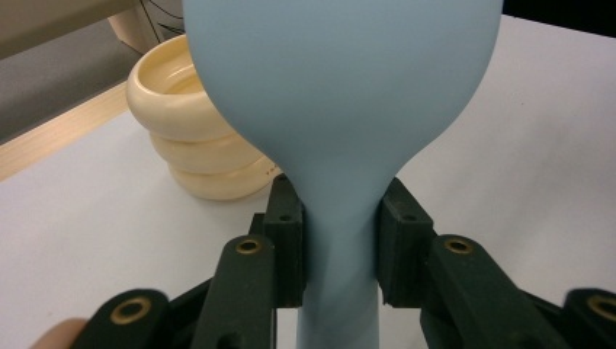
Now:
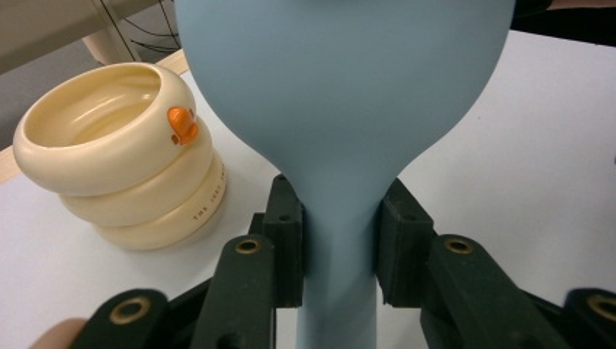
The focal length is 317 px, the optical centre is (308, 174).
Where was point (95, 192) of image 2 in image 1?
[194, 139]
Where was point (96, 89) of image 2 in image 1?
[185, 52]
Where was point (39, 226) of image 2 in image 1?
[115, 176]
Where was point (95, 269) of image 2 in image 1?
[170, 216]
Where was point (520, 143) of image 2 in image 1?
[560, 129]
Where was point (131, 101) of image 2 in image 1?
hidden
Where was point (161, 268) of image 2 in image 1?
[231, 218]
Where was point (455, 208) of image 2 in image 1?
[499, 182]
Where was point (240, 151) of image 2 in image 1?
hidden
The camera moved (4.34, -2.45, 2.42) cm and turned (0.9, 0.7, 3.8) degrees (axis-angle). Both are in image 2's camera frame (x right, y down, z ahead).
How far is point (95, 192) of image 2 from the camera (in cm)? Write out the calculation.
Same point in image 1: (194, 139)
Lens distortion: small
With the camera's turn undone = (194, 139) rotated by (-0.9, -0.7, -3.8) degrees = (188, 152)
Disparity in x = 188 - 95 = 93 px
Pixels from centre = 188 - 308 = -120 px
Depth = (focal length · move right - pixels from centre · move ahead) / disparity = (317 · 4.34 - (-120) · 2.42) / 93 = (1375.78 - (-290.4)) / 93 = 1666.18 / 93 = 17.9 cm
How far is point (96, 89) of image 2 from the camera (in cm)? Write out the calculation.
Same point in image 1: (185, 52)
Lens distortion: small
With the camera's turn undone = (185, 52) rotated by (-0.9, -0.7, -3.8) degrees = (174, 66)
Disparity in x = 174 - 96 = 78 px
Pixels from centre = 174 - 308 = -134 px
Depth = (focal length · move right - pixels from centre · move ahead) / disparity = (317 · 4.34 - (-134) · 2.42) / 78 = (1375.78 - (-324.28)) / 78 = 1700.06 / 78 = 21.8 cm
